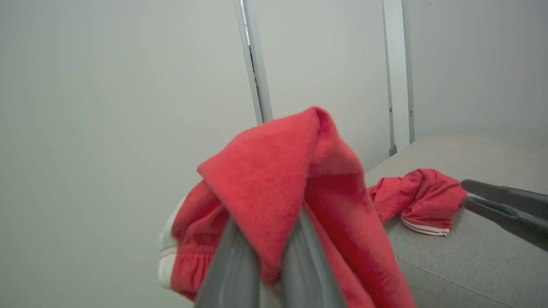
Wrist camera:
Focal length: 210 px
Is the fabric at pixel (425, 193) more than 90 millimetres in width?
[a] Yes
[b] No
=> a
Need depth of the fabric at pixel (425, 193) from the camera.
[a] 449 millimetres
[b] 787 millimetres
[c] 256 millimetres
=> a
